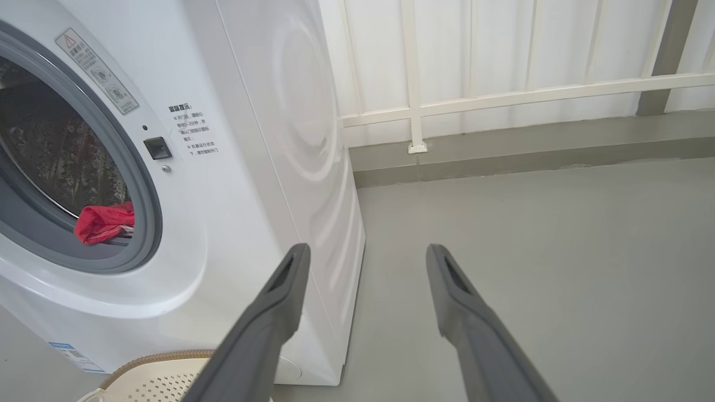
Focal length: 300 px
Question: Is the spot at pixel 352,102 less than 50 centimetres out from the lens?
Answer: No

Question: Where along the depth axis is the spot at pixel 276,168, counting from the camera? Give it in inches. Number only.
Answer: 13.4

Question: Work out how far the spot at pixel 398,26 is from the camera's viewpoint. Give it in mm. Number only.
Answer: 975

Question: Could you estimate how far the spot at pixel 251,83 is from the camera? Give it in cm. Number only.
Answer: 29.8

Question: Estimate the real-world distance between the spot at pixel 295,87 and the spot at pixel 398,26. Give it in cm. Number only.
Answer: 74.3

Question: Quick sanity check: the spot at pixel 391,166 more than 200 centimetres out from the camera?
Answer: No

